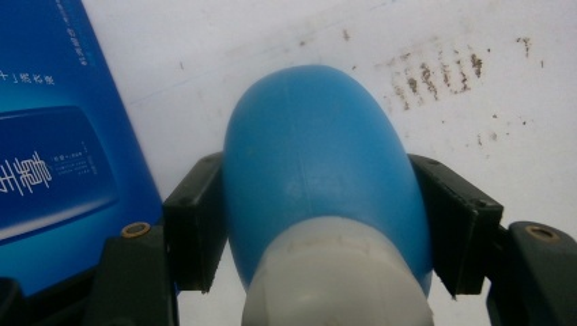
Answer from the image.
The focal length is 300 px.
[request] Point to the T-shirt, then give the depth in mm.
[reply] no T-shirt in view
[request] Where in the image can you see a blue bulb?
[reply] (x=320, y=156)
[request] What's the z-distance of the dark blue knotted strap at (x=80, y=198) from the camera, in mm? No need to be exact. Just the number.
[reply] dark blue knotted strap not visible
